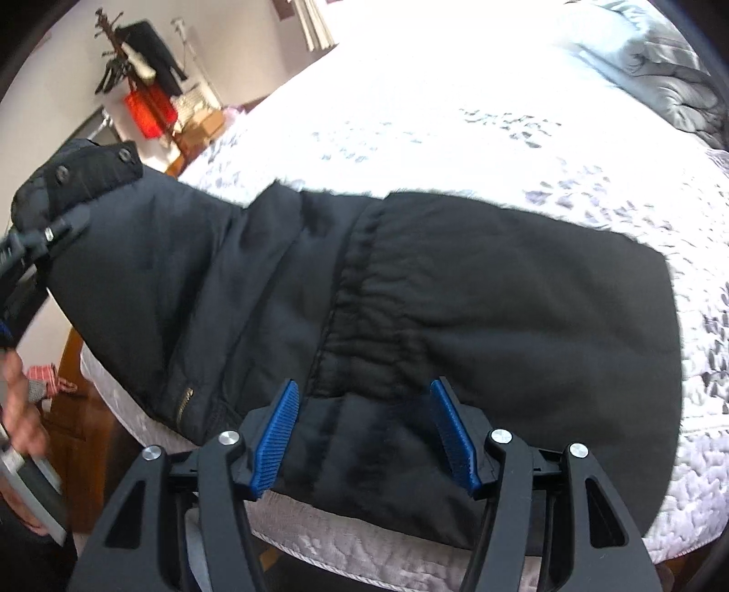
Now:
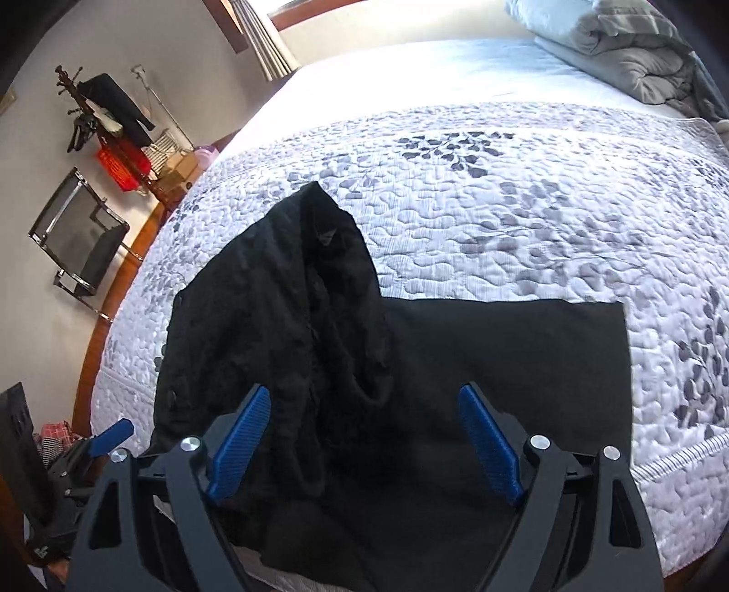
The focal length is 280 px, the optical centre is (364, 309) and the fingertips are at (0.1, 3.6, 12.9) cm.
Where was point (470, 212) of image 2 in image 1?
[528, 173]
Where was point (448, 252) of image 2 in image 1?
[511, 198]
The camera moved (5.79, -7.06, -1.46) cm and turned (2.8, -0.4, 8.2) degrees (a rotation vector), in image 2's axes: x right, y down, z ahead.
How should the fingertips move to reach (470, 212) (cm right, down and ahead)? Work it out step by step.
In image 1: (528, 173)
Lens distortion: too large to triangulate
Depth by eye ≈ 28.9 cm
Right of the camera ≈ 12.1 cm
Down from the camera ≈ -11.0 cm
From the fingertips = (right, down, depth) − fingertips = (12.1, -11.0, 28.9) − (0.1, 3.6, 12.9) = (12.0, -14.6, 16.0) cm
Between the fingers? no
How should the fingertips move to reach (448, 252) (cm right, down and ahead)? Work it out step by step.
In image 1: (511, 198)
Lens distortion: too large to triangulate
Depth by eye ≈ 27.3 cm
Right of the camera ≈ 8.6 cm
Down from the camera ≈ -5.8 cm
From the fingertips = (right, down, depth) − fingertips = (8.6, -5.8, 27.3) − (0.1, 3.6, 12.9) = (8.5, -9.4, 14.4) cm
Between the fingers? no
